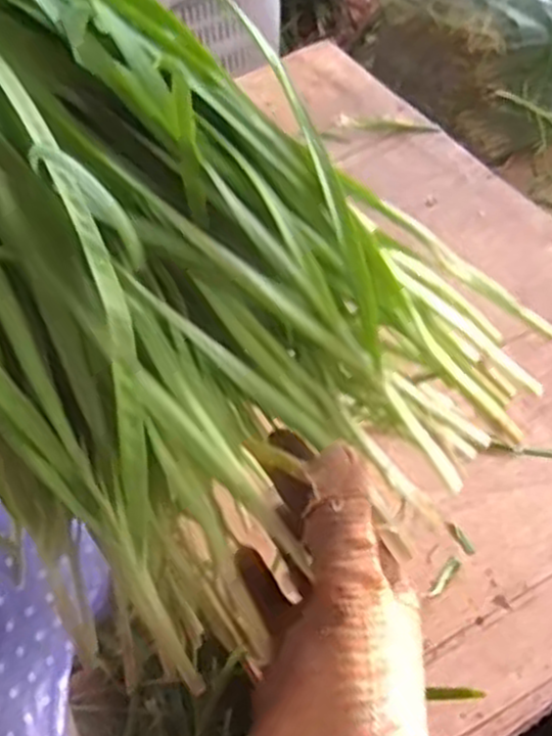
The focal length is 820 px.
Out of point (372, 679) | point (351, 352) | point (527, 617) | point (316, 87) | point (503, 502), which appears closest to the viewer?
point (372, 679)

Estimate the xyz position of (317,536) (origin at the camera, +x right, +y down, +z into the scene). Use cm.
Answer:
(1.5, 6.0, 28.6)

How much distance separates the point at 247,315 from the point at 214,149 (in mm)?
60

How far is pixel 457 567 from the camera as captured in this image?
55.9cm

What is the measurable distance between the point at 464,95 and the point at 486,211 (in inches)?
17.39

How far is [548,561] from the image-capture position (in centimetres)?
55.8

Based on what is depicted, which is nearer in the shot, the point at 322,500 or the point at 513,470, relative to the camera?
the point at 322,500

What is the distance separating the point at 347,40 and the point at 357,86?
59.6 cm

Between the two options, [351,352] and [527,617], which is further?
[527,617]

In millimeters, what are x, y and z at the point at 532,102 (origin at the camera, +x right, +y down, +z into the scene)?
(354, -365, 1141)

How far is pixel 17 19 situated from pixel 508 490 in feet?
1.503

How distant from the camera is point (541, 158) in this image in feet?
4.063

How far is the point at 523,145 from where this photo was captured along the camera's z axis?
1252 millimetres

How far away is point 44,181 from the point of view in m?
0.258

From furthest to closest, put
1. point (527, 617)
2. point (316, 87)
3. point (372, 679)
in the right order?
point (316, 87) > point (527, 617) > point (372, 679)

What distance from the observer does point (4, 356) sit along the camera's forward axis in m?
0.289

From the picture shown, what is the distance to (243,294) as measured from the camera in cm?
29.5

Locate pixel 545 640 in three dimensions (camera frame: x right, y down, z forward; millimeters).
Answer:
(175, 178, 525)

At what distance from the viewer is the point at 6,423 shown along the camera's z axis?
28.2 centimetres

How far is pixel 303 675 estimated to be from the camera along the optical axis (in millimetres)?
282

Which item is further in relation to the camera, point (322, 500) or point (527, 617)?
point (527, 617)

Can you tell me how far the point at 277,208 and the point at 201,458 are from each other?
95 mm

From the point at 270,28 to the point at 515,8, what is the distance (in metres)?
0.336
